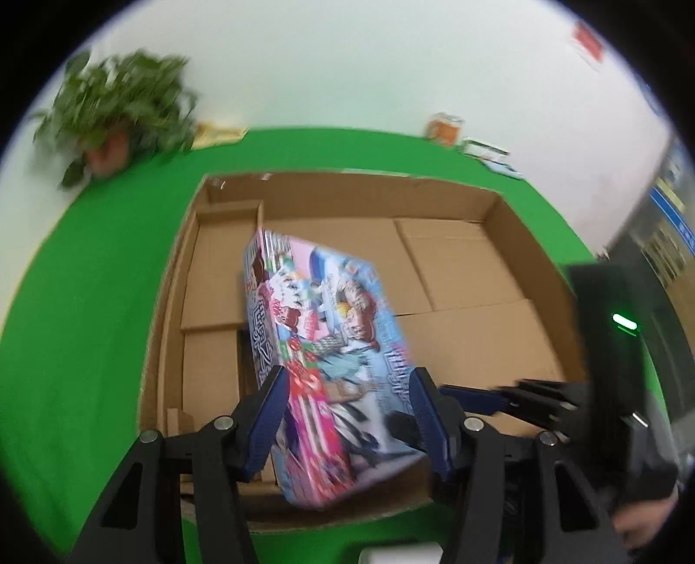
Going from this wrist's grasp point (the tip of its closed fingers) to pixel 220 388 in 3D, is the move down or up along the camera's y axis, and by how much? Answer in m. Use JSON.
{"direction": "down", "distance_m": 0.030}

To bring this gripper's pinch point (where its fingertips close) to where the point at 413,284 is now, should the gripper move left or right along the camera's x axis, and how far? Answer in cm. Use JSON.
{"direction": "right", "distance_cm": 7.5}

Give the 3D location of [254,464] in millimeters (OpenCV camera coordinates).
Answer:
(-31, 54, 72)

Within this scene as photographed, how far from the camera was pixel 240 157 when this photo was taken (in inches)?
18.76

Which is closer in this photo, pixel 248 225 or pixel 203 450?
pixel 203 450

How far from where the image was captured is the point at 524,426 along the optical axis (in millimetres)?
211

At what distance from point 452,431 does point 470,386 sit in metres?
0.185

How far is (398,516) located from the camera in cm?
16.4

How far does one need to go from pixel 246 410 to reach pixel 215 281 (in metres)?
0.154

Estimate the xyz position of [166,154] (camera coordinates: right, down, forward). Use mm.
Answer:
(-455, -363, 483)

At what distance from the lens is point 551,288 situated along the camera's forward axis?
274mm

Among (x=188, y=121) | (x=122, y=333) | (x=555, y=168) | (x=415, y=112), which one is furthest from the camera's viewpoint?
(x=555, y=168)

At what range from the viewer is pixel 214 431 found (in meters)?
0.074

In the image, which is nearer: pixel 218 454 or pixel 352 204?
pixel 218 454

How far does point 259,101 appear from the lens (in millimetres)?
531

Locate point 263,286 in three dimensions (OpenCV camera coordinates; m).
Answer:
(-0.057, -0.009, 0.175)

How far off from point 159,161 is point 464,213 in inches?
26.18

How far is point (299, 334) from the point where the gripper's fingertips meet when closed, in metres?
0.049

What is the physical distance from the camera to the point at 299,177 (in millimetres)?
294

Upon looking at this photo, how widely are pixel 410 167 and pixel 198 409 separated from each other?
22.93 inches

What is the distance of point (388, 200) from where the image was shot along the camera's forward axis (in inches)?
13.46

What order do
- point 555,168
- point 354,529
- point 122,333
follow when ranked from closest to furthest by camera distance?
point 354,529 → point 122,333 → point 555,168

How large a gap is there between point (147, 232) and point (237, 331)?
0.276 metres

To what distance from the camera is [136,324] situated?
0.228 meters

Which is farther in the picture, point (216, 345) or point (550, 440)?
point (216, 345)

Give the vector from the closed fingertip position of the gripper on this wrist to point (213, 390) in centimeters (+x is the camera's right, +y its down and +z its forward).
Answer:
(-9.7, 3.1, 3.8)

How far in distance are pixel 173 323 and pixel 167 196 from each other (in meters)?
0.336
